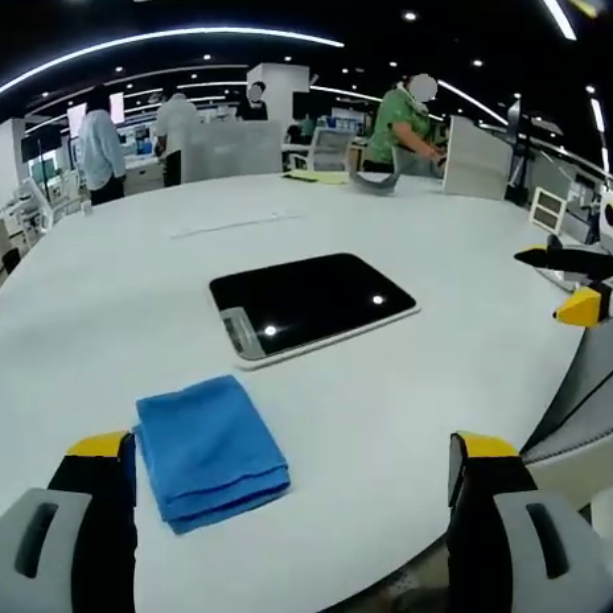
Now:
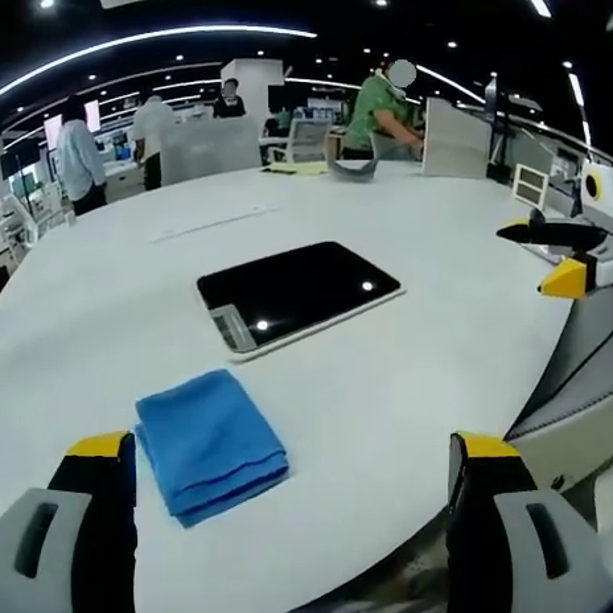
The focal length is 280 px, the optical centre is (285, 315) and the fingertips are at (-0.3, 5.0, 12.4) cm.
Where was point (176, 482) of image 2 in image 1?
[171, 488]
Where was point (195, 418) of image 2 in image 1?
[197, 423]
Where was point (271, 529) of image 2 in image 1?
[266, 543]
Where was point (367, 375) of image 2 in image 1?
[376, 393]
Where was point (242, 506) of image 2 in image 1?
[238, 518]
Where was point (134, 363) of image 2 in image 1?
[139, 361]
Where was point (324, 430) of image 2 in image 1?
[328, 446]
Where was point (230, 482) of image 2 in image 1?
[227, 494]
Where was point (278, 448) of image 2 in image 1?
[280, 462]
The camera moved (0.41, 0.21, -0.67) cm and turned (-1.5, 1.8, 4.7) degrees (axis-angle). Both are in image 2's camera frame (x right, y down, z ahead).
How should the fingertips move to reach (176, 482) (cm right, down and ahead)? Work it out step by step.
Match in image 1: (171, 488)
Lens distortion: too large to triangulate
Depth by eye ≈ 15.2 cm
Right of the camera ≈ -7.3 cm
Down from the camera ≈ 11.2 cm
From the fingertips = (right, down, depth) − fingertips = (-7.3, 11.2, 15.2) − (-0.3, 5.0, 12.4) = (-7.0, 6.2, 2.8) cm
Between the fingers? no
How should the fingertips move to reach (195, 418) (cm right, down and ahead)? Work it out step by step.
Match in image 1: (197, 423)
Lens distortion: too large to triangulate
Depth by eye ≈ 19.3 cm
Right of the camera ≈ -6.8 cm
Down from the camera ≈ 7.8 cm
From the fingertips = (right, down, depth) − fingertips = (-6.8, 7.8, 19.3) − (-0.3, 5.0, 12.4) = (-6.5, 2.8, 6.9) cm
Between the fingers? no
